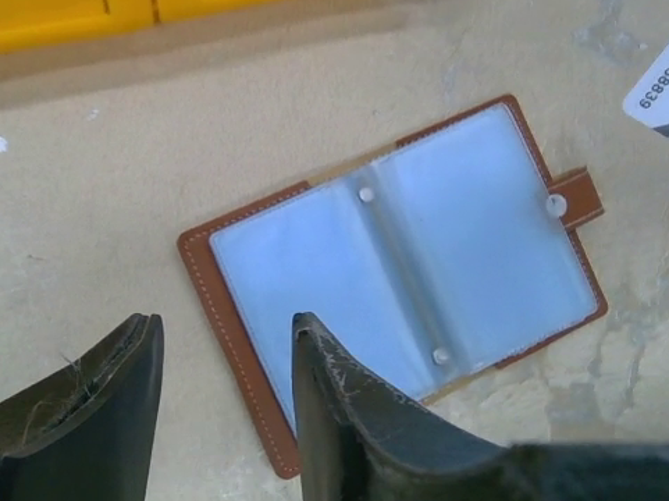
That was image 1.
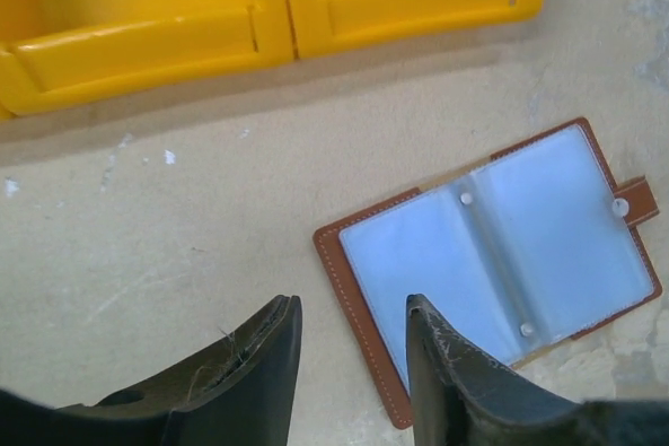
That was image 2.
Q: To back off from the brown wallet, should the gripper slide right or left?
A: left
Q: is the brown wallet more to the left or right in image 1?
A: right
